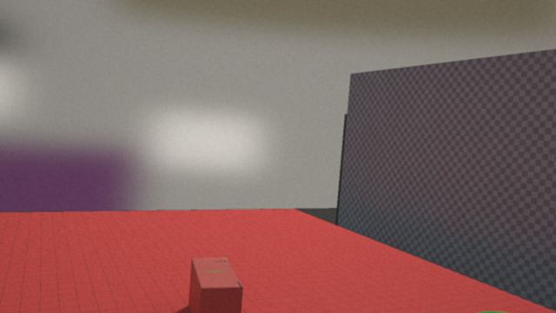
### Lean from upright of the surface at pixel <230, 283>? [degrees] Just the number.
89

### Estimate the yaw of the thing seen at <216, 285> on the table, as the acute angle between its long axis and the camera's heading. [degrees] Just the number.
16

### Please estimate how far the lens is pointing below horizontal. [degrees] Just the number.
3

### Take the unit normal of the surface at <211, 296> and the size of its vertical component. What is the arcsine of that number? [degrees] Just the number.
0

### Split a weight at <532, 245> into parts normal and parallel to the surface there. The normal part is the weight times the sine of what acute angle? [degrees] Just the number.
0

